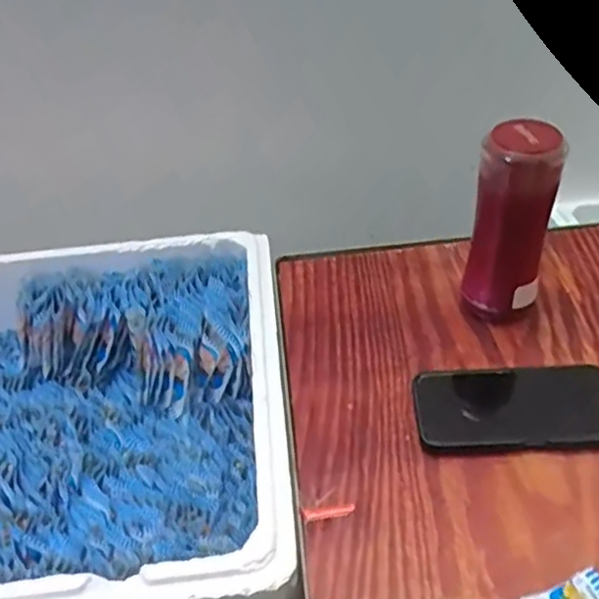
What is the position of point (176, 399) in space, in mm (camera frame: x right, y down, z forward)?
(-135, 111, 691)

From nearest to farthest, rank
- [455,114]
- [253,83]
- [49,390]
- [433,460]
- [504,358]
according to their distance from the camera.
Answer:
[433,460] < [504,358] < [253,83] < [49,390] < [455,114]

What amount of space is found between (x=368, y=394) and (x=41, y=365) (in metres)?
0.40

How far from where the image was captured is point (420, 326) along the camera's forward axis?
62.1 centimetres

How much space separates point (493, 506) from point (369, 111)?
0.54 meters

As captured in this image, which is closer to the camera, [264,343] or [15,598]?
[15,598]

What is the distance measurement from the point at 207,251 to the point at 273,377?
21.7cm

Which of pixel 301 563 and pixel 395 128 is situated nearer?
pixel 301 563

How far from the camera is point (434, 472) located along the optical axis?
50.2cm

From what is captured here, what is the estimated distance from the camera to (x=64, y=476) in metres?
0.65

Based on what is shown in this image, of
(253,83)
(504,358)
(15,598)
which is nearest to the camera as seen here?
(15,598)

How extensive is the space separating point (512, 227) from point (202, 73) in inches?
12.22

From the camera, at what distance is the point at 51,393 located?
729 millimetres

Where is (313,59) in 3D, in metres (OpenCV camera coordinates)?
(0.016, -0.271, 0.708)

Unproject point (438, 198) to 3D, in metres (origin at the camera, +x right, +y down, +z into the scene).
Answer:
(0.219, -0.159, 0.986)

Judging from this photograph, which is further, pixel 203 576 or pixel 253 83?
pixel 253 83

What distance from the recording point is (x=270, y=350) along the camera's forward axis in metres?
0.60

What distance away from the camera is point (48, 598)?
434 mm

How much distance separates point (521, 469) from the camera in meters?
0.50

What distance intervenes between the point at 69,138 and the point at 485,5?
22.11 inches

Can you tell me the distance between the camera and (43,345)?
71.4 centimetres

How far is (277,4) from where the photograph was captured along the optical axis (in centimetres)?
60.3

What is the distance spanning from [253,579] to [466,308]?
1.090 feet
